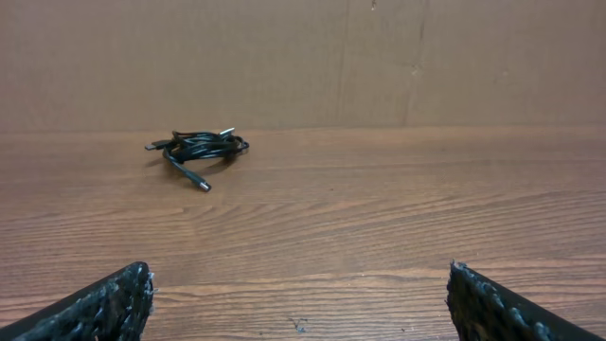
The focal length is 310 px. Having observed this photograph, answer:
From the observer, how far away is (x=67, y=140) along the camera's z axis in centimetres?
54.4

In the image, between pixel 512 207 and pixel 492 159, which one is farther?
pixel 492 159

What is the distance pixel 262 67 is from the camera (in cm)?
55.9

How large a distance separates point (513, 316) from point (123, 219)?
0.399 metres

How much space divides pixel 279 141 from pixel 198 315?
354mm

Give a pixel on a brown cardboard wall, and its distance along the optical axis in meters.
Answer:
[380, 57], 0.573 meters

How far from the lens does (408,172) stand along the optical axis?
1.571 feet

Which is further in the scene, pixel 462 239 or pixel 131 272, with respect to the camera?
pixel 462 239

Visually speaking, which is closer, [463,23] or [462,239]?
[462,239]

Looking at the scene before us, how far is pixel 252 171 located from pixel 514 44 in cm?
55.8

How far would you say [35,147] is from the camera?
0.519 meters

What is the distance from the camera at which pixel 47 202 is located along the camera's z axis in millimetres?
390

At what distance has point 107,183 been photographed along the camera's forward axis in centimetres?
43.2

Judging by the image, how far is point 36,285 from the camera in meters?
0.283

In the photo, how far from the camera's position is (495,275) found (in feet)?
1.016

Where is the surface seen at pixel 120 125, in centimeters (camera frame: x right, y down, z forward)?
(-34.5, -8.7, 57.6)

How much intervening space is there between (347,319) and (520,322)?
0.724ft

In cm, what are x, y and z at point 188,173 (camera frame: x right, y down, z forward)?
(-15.7, 0.3, 42.1)
